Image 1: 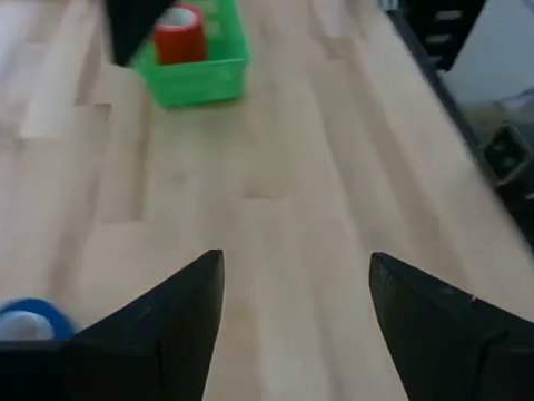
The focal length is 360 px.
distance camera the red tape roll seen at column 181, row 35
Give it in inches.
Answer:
15.3 inches.
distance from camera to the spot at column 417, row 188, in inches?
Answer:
15.4 inches.
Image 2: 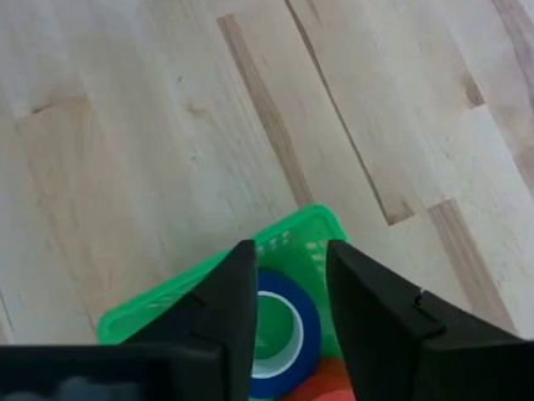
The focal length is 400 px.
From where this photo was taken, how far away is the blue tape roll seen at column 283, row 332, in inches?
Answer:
8.7 inches.
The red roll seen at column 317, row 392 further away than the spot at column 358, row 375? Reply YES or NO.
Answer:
YES.
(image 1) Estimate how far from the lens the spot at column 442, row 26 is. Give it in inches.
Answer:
26.6 inches.
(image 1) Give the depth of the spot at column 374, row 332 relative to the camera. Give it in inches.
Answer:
11.7 inches.
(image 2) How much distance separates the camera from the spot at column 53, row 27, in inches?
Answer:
9.2 inches.
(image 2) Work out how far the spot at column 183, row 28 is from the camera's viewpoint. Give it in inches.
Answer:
9.4 inches.
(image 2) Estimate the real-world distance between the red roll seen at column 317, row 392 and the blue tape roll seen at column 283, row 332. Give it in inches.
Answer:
1.5 inches.
